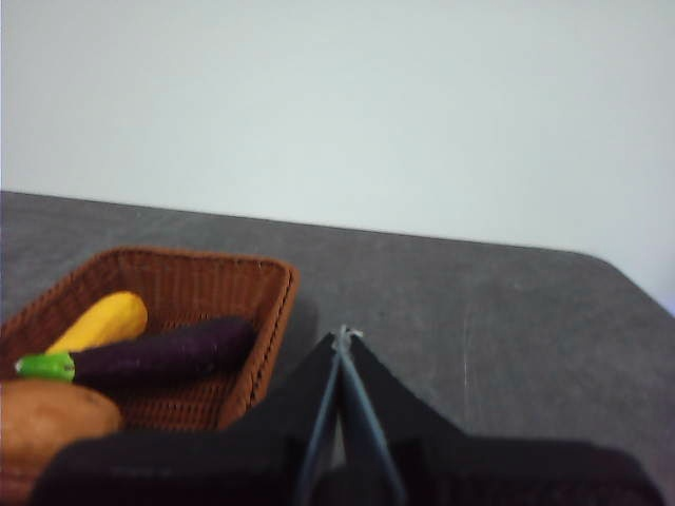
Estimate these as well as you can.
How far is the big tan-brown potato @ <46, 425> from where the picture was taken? 25.7 cm
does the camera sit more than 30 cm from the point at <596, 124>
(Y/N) Y
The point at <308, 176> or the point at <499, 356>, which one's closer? the point at <499, 356>
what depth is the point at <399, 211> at 78.1 cm
